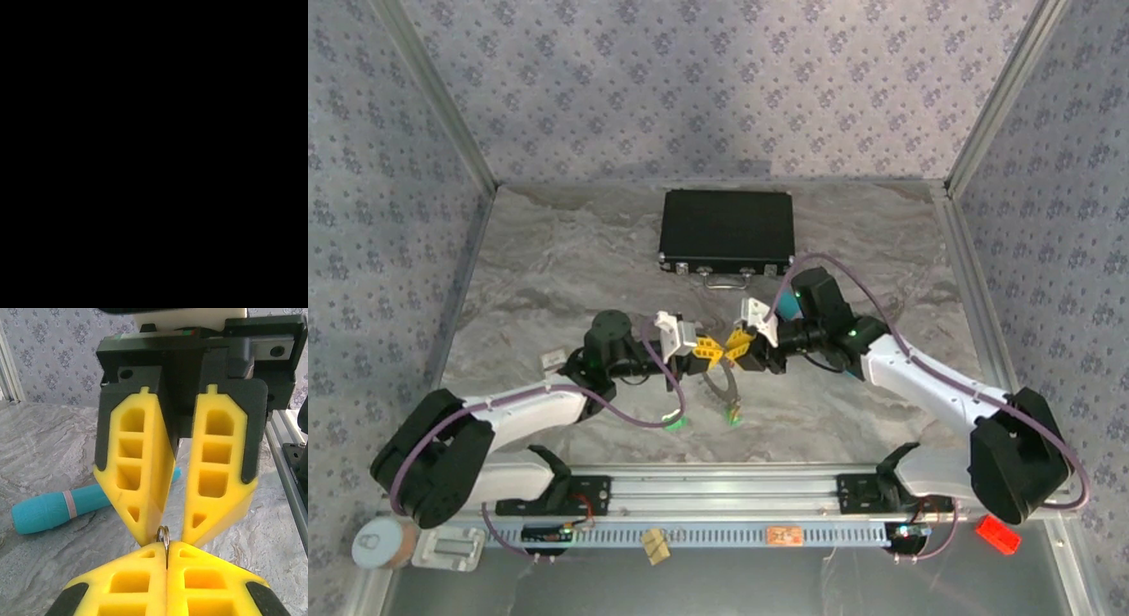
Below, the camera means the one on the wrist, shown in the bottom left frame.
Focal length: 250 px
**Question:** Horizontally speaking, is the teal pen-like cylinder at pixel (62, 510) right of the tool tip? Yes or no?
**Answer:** no

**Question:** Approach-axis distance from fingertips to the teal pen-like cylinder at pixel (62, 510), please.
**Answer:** About 184 mm.

